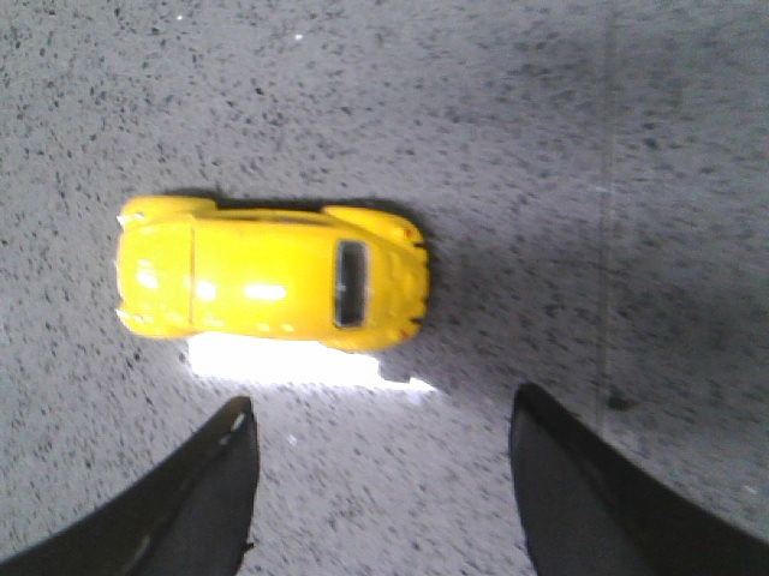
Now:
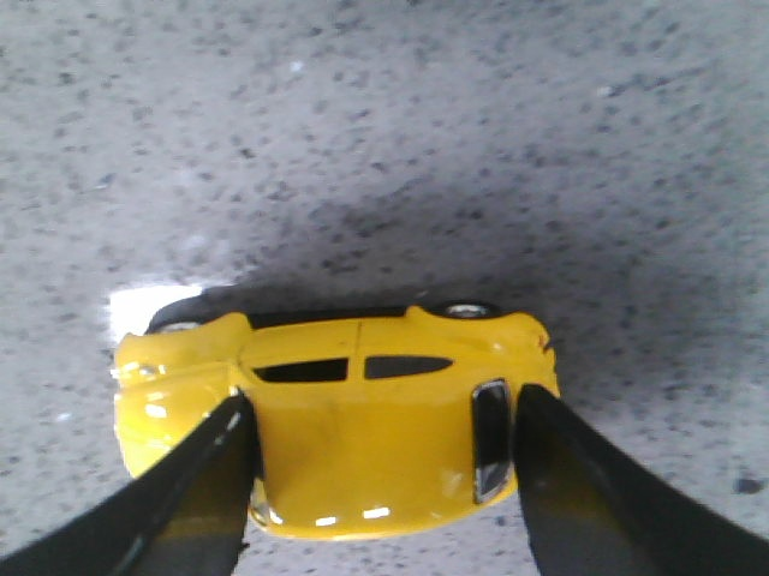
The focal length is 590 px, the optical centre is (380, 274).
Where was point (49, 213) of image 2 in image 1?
[129, 116]
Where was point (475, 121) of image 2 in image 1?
[413, 85]
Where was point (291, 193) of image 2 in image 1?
[284, 121]
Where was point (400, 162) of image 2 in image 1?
[360, 108]
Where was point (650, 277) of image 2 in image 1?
[534, 214]
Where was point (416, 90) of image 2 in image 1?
[377, 59]
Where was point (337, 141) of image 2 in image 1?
[318, 89]
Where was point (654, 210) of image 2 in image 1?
[540, 163]
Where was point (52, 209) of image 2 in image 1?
[131, 114]
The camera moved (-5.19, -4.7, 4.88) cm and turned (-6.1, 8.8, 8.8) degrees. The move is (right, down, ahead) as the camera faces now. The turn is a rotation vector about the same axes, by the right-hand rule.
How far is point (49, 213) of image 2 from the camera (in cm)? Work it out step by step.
In image 1: (129, 116)
Lens distortion: small
Corrected for the turn = (129, 116) rotated by (6.1, -8.8, -8.8) degrees = (-27, 83)
Parallax in y = 83 − 213 = -130 px
Pixels from centre = 83 − 274 = -191 px
Depth = (focal length × move down − pixels from centre × move ahead) ÷ parallax = (590 × (-4.7) − (-191) × 4.88) ÷ (-130) = (-2773 − (-932.08)) ÷ (-130) = -1840.92 ÷ (-130) = 14.2 cm
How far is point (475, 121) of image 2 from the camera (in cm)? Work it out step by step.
In image 1: (413, 85)
Lens distortion: small
Corrected for the turn = (413, 85) rotated by (6.1, -8.8, -8.8) degrees = (286, 16)
Parallax in x = 286 − 475 = -189 px
Pixels from centre = 286 − 380 = -94 px
Depth = (focal length × move right − pixels from centre × move ahead) ÷ parallax = (590 × (-5.19) − (-94) × 4.88) ÷ (-189) = (-3062.1 − (-458.72)) ÷ (-189) = -2603.38 ÷ (-189) = 13.8 cm
